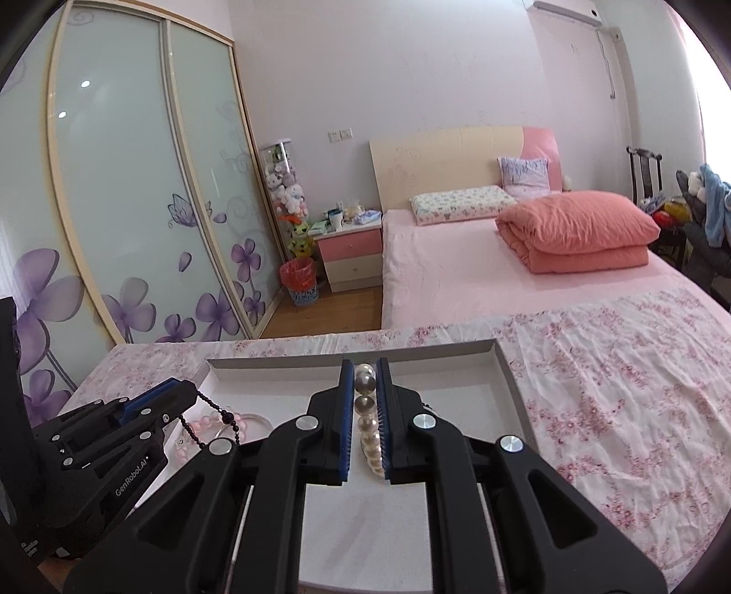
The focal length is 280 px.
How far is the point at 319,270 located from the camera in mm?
2112

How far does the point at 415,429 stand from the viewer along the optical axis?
0.074m

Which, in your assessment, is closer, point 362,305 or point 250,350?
point 250,350

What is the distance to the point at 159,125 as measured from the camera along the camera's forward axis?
0.933 m

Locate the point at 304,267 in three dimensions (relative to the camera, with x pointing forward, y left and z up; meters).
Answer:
(1.987, 0.434, 0.208)

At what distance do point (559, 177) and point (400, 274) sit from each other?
66.51 inches

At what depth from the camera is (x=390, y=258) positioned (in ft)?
4.365

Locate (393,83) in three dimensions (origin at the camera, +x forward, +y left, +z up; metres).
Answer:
(1.612, -0.204, 1.547)

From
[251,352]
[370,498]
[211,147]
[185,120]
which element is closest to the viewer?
[370,498]

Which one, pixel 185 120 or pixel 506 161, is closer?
pixel 185 120

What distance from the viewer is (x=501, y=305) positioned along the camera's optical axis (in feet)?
2.746

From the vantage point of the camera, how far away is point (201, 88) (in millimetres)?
1184

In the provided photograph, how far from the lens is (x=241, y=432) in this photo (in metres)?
0.235

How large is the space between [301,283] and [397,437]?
1.906 m

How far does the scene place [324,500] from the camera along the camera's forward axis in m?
0.170

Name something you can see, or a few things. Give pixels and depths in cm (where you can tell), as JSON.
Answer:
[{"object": "pink beads", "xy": [201, 427], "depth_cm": 23.6}, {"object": "pearl bracelet", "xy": [368, 425]}]

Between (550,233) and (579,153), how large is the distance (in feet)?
5.734

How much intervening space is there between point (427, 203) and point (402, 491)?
173.4 cm
